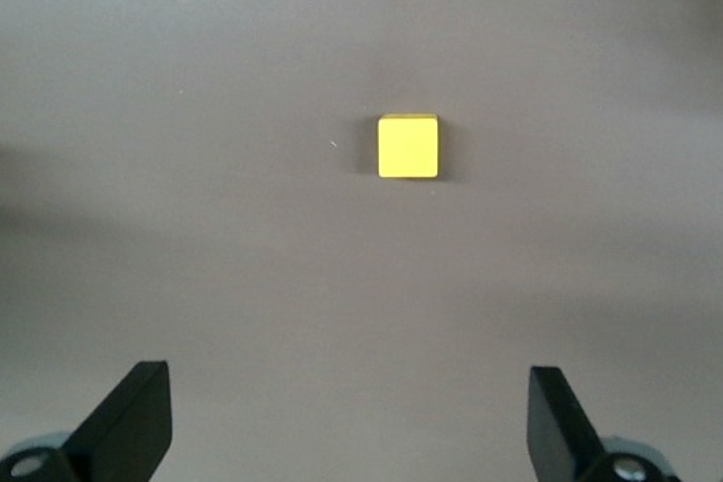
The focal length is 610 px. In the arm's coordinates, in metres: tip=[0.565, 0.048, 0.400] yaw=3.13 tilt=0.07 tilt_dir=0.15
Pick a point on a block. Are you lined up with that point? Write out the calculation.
Block: pixel (408, 136)
Going straight down, the gripper lands at: (407, 175)
Gap right in the picture ≈ 0.001 m
Gap up in the picture ≈ 0.033 m
Picture right, in the arm's axes = (cos(yaw), sin(yaw)) = (cos(3.13), sin(3.13)) = (-1.000, 0.012)
Picture up, in the arm's axes = (-sin(yaw), cos(yaw)) = (-0.012, -1.000)
Move = gap right × picture right + gap up × picture up = 0.001 × (-1.000, 0.012) + 0.033 × (-0.012, -1.000) = (-0.001, -0.033) m
New position = tip + move = (0.565, 0.048) + (-0.001, -0.033) = (0.564, 0.015) m
Length of the move = √((-0.001)² + (-0.033)²) = 0.033 m
Lined up (within 0.02 m)? 0.033 ≥ 0.02, so no
